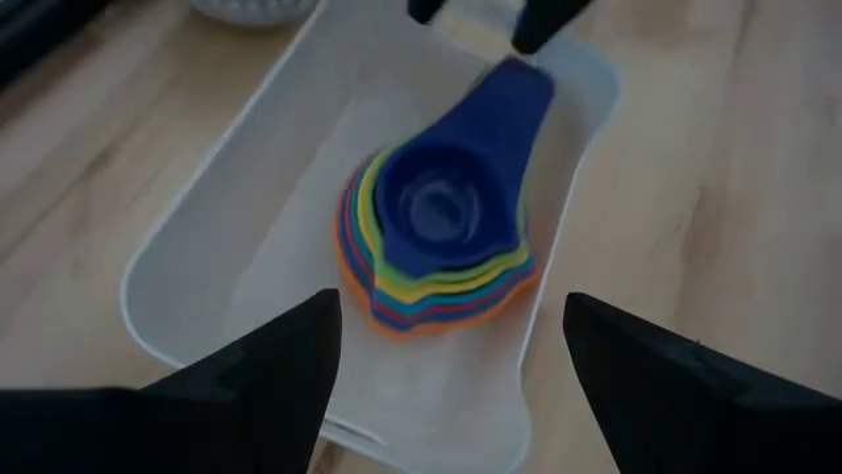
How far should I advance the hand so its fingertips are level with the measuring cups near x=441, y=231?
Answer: 6 cm
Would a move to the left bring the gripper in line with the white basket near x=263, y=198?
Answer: yes
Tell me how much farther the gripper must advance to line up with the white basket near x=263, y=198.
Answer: 10 cm
